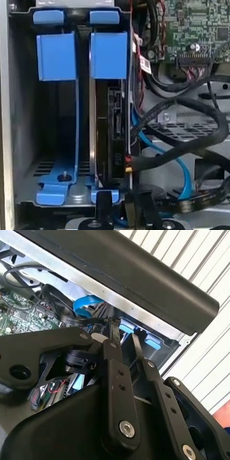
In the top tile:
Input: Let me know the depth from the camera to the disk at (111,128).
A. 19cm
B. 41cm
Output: A. 19cm
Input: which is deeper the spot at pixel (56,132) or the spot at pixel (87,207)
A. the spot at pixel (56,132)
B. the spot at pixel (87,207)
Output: A. the spot at pixel (56,132)
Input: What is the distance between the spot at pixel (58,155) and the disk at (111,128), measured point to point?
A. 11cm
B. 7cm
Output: A. 11cm
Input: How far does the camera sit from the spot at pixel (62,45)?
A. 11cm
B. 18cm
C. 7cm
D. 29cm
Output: B. 18cm
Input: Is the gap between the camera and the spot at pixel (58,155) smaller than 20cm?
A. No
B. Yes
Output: A. No
